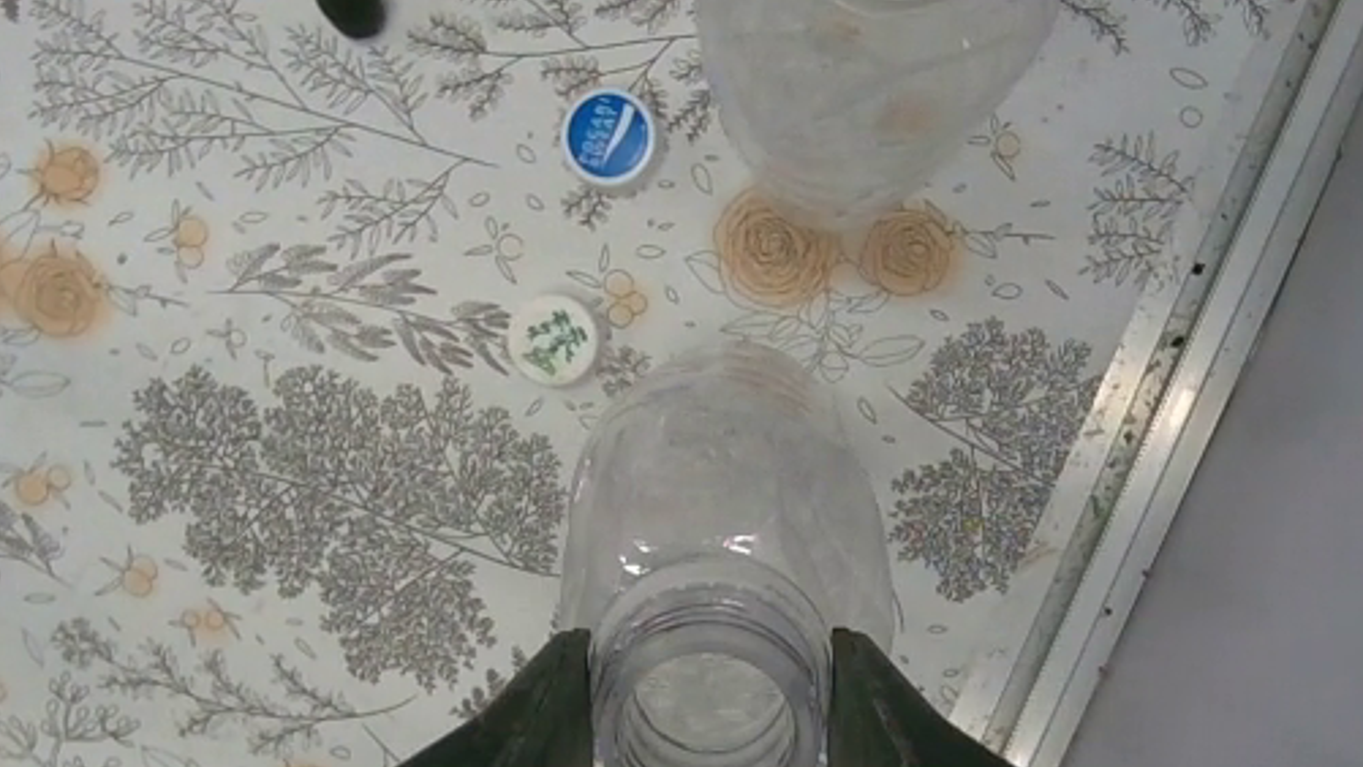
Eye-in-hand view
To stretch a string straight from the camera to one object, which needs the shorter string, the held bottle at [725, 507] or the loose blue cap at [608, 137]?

the held bottle

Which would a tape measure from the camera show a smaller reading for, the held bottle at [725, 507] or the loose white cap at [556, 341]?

the held bottle

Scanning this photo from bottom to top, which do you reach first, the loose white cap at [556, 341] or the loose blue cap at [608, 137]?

the loose white cap

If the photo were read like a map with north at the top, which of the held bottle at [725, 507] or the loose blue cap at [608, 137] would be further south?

the held bottle

